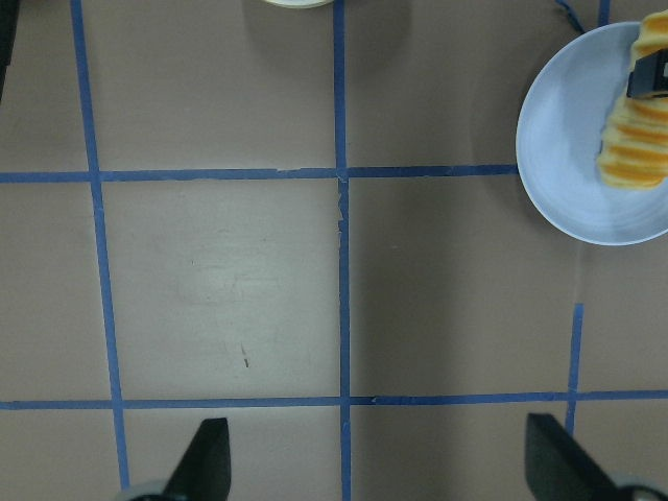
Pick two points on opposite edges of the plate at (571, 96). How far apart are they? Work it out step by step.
Actual size ≈ 18.7 cm
Edges: (569, 44), (605, 245)
Apparent size = √((605 − 569)² + (245 − 44)²) = 204 px
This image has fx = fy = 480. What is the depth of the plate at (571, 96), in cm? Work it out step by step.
Depth = focal length × actual size ÷ apparent size = 480 × 18.7 ÷ 204 = 44.0 cm
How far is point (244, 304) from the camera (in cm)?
49.3
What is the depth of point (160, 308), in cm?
49.3
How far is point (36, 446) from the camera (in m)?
0.520
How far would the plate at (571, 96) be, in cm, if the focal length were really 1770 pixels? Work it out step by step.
Depth = focal length × actual size ÷ apparent size = 1770 × 18.7 ÷ 204 = 162.2 cm
